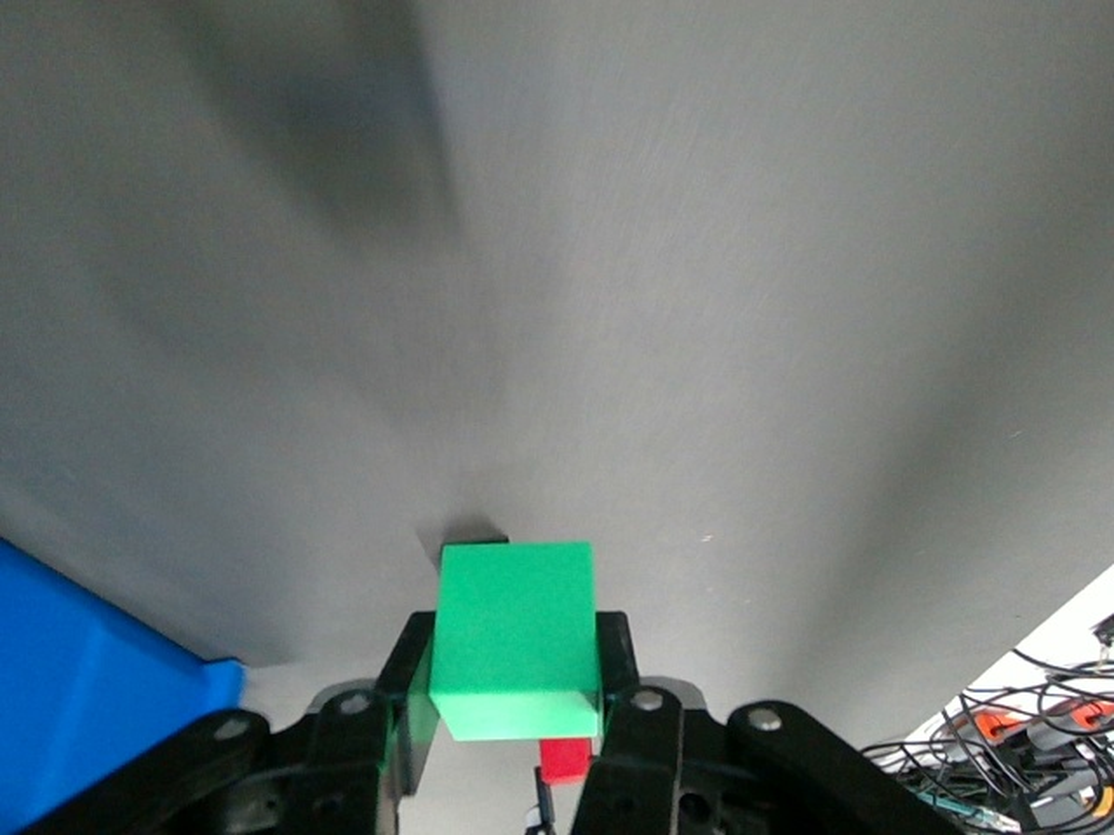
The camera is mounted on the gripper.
- Compared to 3.3 inches, is the green cube wider?
- no
- What's the distance from my viewpoint to the green cube? Roughly is fine. Reply in plain English.
- It's about 5 inches away.
